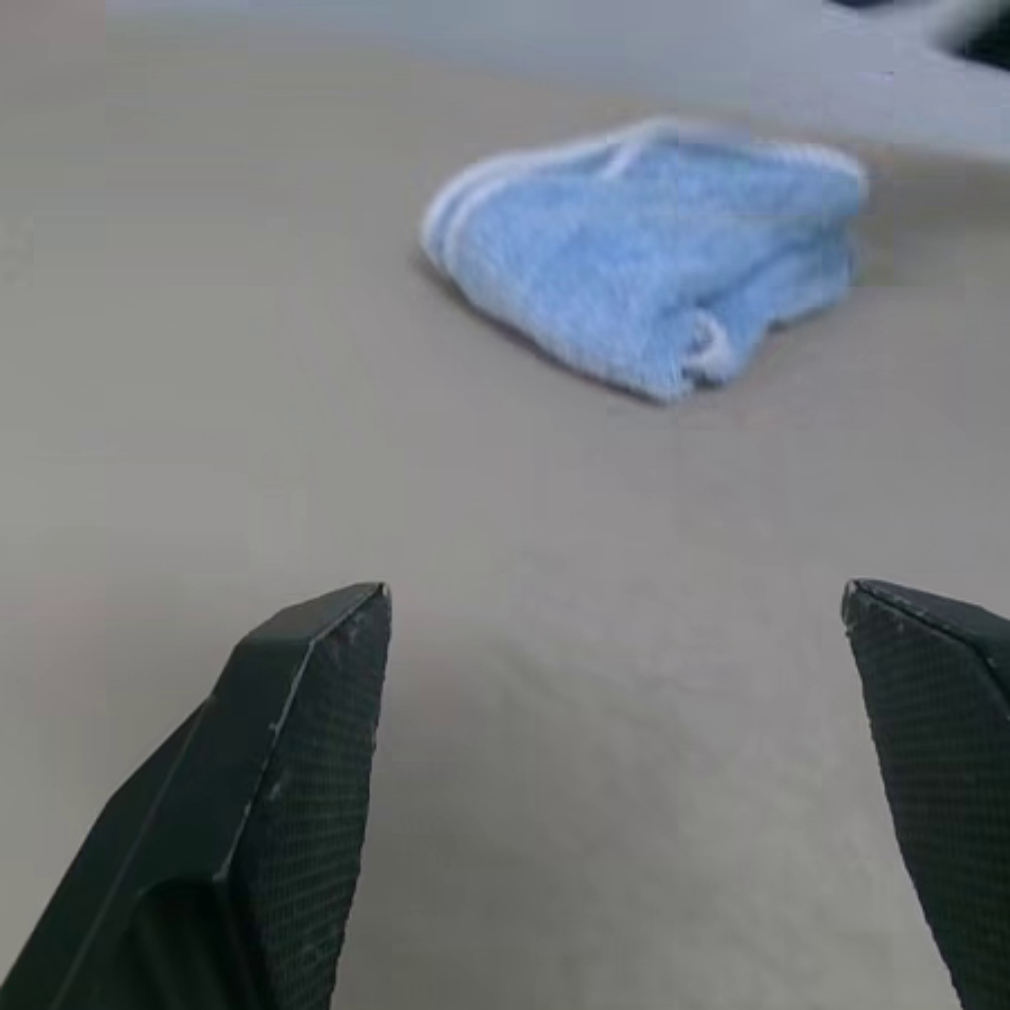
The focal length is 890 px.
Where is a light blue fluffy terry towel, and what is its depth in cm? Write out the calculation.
Position in the image: (648, 247)
Endpoints: (427, 213), (842, 293)
Apparent size = √((842 − 427)² + (293 − 213)²) = 423 px
Actual size ≈ 15.7 cm
Distance = focal length × actual size / apparent size = 890 × 15.7 / 423 = 33.0 cm
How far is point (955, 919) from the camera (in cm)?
7.7
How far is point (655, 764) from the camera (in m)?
0.19
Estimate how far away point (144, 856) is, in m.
0.06
